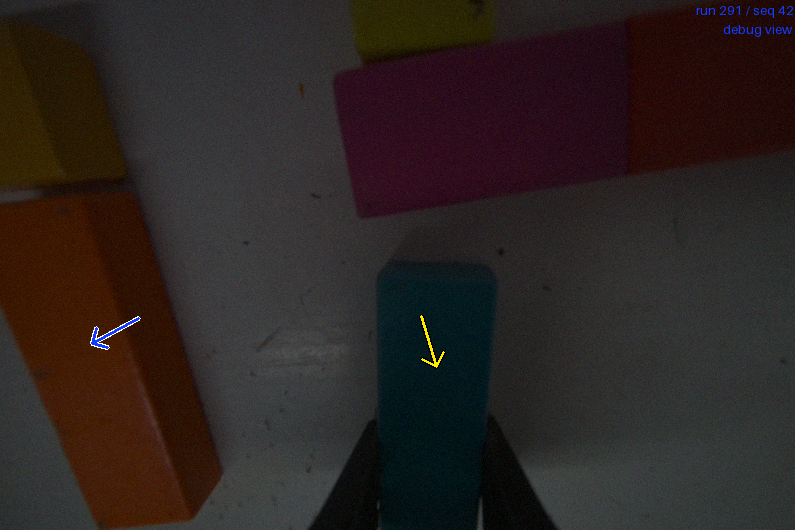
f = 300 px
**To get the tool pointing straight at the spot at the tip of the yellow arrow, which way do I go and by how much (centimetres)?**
right 0.3 centimeters and up 3.5 centimeters

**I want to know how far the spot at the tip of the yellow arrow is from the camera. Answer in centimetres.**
7.1 centimeters

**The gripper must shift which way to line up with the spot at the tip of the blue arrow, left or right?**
left

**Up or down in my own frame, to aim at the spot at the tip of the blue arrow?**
up

